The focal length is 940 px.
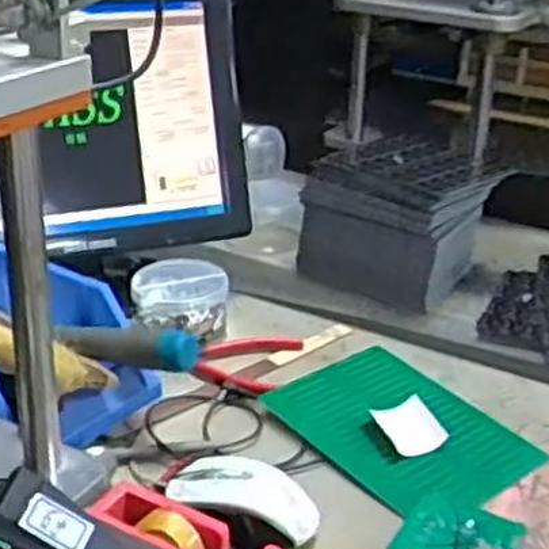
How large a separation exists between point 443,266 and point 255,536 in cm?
49.2

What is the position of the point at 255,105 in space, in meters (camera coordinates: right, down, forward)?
(-0.030, -0.265, 1.464)

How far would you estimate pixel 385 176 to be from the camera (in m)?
1.064

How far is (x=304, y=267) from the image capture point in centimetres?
113.2

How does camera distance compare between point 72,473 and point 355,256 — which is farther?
point 355,256

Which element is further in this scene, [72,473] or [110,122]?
[110,122]

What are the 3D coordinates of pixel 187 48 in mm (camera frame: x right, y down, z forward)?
(-92, -239, 985)

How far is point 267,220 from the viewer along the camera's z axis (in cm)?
120.4

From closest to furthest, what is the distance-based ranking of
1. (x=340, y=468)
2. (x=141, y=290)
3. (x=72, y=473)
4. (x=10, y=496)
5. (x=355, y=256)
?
(x=10, y=496), (x=72, y=473), (x=340, y=468), (x=141, y=290), (x=355, y=256)

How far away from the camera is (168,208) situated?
39.10 inches

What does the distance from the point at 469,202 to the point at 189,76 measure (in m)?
0.375

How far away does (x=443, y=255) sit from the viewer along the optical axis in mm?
1065

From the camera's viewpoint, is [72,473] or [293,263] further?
[293,263]

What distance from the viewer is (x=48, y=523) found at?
38.1 cm

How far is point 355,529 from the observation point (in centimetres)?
71.9

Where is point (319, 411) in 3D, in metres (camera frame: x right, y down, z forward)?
(0.039, 0.118, 0.820)

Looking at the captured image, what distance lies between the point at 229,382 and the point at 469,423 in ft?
0.714

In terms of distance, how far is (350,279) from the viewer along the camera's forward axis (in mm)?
1095

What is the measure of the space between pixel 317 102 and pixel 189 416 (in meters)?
0.672

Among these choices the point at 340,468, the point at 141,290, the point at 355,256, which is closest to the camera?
the point at 340,468

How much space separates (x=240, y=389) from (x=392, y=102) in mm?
843

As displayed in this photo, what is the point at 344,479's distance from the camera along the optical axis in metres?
0.761

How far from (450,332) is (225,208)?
27.9 cm
